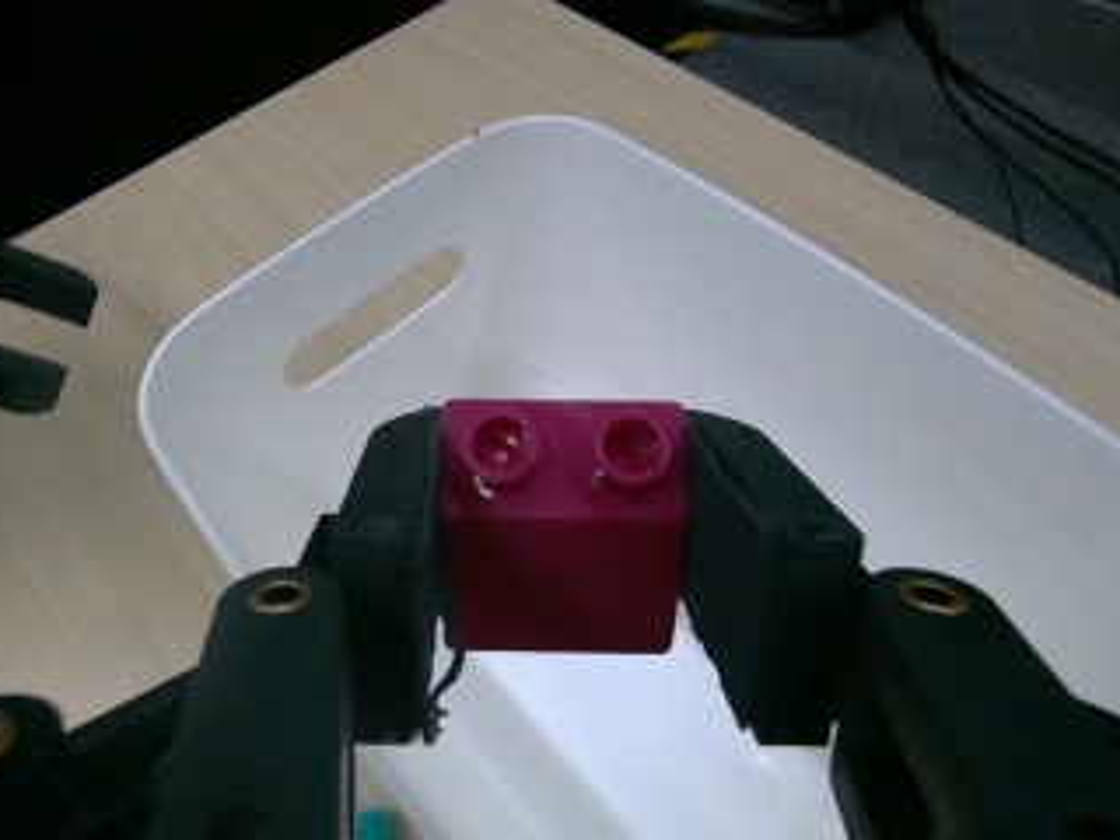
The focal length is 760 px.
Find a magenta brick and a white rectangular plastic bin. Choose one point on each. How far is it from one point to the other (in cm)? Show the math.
Magenta brick: at (561, 509), depth ≈ 9.2 cm
White rectangular plastic bin: at (635, 292), depth ≈ 29.9 cm
Gap in the image plane ≈ 7.7 cm
Depth gap = 29.9 - 9.2 = 20.7 cm
Straight-line distance = sqrt(gap in the image plane^2 + depth gap^2) = sqrt(7.7^2 + 20.7^2) = 22.1 cm
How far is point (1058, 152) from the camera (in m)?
1.368
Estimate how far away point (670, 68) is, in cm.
51.8
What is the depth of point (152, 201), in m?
0.478
